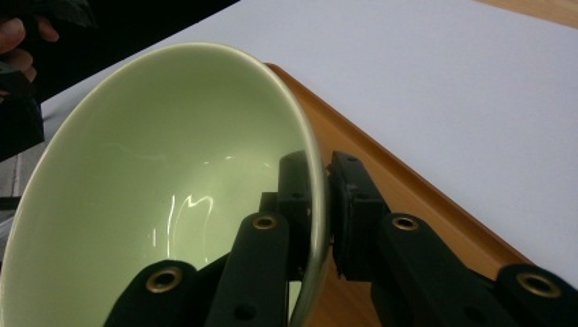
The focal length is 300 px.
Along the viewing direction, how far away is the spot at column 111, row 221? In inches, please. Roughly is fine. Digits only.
5
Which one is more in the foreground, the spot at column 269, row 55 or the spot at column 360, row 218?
spot at column 360, row 218
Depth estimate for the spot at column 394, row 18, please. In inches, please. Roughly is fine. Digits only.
14
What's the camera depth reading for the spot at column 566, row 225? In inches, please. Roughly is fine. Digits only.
7
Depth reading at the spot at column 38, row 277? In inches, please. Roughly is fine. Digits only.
4
